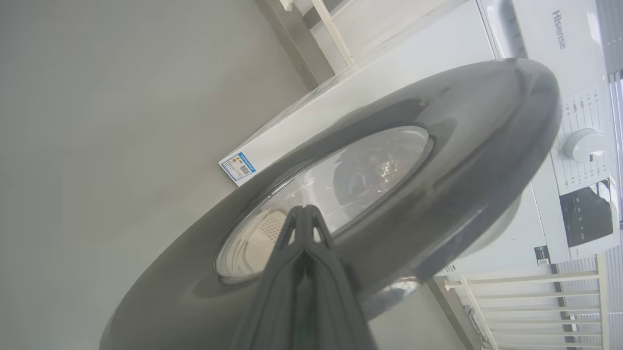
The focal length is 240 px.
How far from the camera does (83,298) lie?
1.328ft

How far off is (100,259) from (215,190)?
27.5 cm

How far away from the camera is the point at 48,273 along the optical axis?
0.382 meters

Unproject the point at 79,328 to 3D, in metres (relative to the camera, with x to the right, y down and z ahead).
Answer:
(-0.395, 0.274, 0.385)

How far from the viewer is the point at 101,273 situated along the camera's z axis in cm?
43.6

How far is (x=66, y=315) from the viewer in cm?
38.0

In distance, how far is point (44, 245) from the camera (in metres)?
0.390

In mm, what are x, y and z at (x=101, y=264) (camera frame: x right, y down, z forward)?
(-395, 183, 441)

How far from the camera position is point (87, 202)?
0.456 meters

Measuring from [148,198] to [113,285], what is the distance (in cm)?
18.4

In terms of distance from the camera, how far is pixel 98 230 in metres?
0.454

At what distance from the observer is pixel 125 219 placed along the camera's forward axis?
496 mm

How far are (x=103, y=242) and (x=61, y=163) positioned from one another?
0.174 metres

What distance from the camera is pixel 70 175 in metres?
0.448

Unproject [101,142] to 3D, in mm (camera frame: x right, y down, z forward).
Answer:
(-450, -56, 506)
